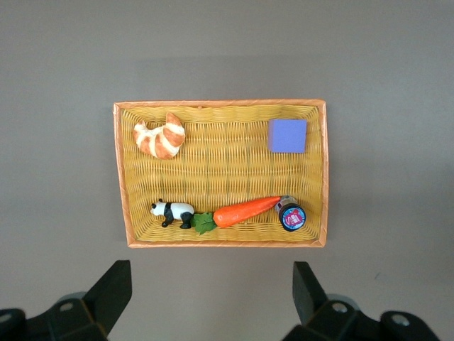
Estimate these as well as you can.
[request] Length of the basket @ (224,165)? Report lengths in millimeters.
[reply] Approx. 398 millimeters
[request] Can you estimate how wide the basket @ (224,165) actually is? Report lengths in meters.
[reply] Approx. 0.278 meters
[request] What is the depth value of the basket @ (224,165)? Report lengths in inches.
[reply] Approx. 22.8 inches
